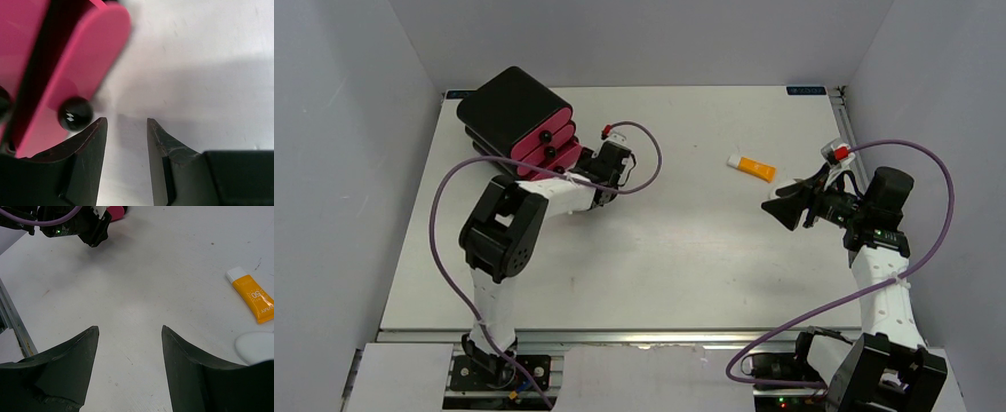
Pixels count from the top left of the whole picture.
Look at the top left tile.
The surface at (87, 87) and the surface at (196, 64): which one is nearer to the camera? surface at (196, 64)
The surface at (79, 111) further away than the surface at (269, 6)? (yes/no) Yes.
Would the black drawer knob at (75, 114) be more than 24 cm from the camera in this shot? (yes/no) No.
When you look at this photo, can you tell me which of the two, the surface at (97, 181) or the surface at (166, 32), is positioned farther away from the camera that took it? surface at (166, 32)
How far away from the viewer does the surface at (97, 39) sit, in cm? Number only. 12.2
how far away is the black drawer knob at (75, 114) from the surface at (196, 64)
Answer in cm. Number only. 9.7
